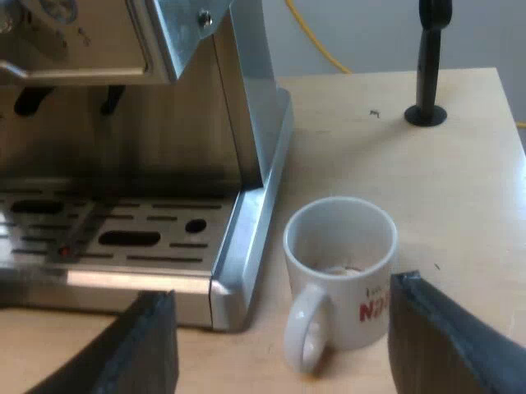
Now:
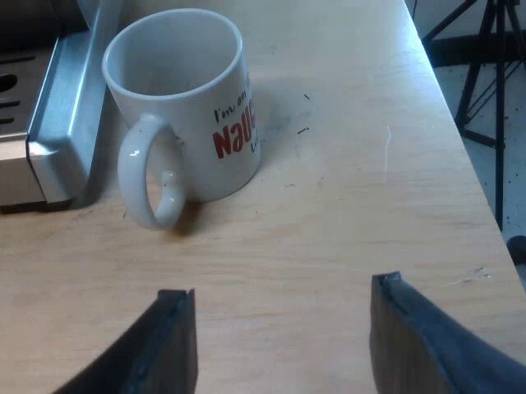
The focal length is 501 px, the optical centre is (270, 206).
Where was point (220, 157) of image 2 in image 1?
[361, 320]
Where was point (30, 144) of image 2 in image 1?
[213, 283]
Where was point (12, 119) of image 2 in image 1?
[201, 259]
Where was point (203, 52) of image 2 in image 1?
[357, 228]
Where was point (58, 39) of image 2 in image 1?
[239, 194]
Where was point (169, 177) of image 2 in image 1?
[315, 328]
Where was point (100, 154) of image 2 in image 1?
[254, 288]
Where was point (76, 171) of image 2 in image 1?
[241, 308]
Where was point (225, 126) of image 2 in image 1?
[372, 300]
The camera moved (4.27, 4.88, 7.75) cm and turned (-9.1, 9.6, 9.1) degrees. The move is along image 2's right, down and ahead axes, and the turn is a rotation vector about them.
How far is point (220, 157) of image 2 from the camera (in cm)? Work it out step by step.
In image 1: (361, 320)
Lens distortion: small
Without the rotation = (361, 320) rotated by (9.1, -9.6, -9.1) degrees = (285, 229)
Disparity in y = 229 - 157 = 72 px
Pixels from centre = 229 - 206 = 23 px
Depth = (focal length × move down - pixels from centre × move ahead) / disparity = (501 × 4.88 - 23 × 7.75) / 72 = (2444.88 - 178.25) / 72 = 2266.63 / 72 = 31.5 cm
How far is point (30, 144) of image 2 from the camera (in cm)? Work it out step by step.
In image 1: (213, 283)
Lens distortion: small
Without the rotation = (213, 283) rotated by (9.1, -9.6, -9.1) degrees = (134, 219)
Disparity in x = 134 - 30 = 104 px
Pixels from centre = 134 - 270 = -136 px
Depth = (focal length × move right - pixels from centre × move ahead) / disparity = (501 × 4.27 - (-136) × 7.75) / 104 = (2139.27 - (-1054)) / 104 = 3193.27 / 104 = 30.7 cm
